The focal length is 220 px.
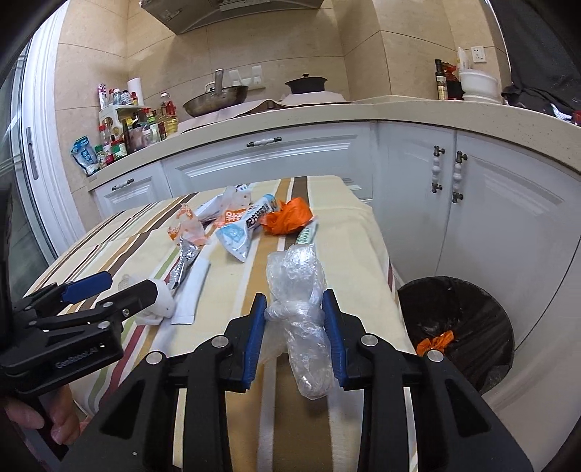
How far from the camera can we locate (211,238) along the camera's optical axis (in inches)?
11.60

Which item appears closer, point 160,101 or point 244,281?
point 244,281

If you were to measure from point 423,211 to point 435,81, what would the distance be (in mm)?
699

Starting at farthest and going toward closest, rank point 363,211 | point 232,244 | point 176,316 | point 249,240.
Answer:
point 363,211 → point 249,240 → point 232,244 → point 176,316

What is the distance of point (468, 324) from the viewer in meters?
0.341

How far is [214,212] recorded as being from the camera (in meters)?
0.339

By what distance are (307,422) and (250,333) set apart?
65mm

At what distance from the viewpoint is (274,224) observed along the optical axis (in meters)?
0.264

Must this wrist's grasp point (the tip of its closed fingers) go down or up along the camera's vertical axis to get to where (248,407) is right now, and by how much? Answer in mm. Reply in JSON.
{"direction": "down", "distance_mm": 58}

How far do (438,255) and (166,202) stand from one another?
774 mm

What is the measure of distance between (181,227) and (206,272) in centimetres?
7.1

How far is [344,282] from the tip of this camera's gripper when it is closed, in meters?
0.070

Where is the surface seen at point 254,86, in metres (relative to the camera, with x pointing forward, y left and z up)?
(0.997, 0.215, 0.874)

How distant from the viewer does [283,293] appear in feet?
0.370

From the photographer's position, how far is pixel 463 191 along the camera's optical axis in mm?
383

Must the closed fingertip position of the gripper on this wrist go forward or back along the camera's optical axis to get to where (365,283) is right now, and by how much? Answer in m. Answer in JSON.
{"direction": "forward", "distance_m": 0.051}

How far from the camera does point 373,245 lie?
0.231 meters

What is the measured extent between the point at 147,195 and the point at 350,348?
2.990 feet

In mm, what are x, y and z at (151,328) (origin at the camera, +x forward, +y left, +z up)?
(163, 130, -76)

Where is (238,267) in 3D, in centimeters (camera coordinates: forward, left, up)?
(22.9, 5.8, -2.4)

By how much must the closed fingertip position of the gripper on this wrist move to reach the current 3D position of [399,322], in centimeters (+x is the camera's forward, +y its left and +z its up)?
(1.2, -7.5, -2.0)

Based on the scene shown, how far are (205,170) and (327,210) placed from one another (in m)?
0.595

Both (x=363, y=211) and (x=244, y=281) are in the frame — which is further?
(x=363, y=211)

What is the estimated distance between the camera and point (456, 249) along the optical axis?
1.460 ft

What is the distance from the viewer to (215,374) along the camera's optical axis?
6.0cm

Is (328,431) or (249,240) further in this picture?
(249,240)

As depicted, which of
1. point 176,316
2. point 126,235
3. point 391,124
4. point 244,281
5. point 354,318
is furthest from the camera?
point 391,124
